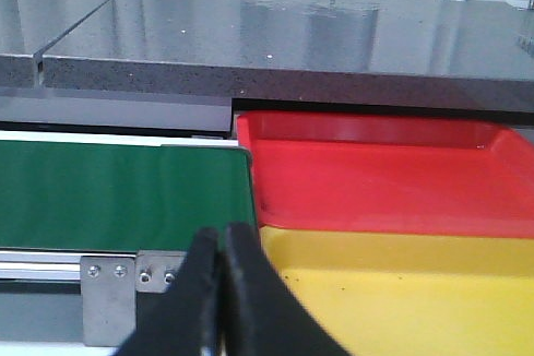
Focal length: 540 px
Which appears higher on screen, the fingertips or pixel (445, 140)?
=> Pixel (445, 140) is higher in the photo.
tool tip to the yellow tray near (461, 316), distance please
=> My estimate: 13.1 in.
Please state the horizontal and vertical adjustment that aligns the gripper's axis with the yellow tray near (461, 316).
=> Move 6.5 in to the right and 7.6 in down.
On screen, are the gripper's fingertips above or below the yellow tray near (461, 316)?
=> The gripper's fingertips appear above the yellow tray near (461, 316) in the image.
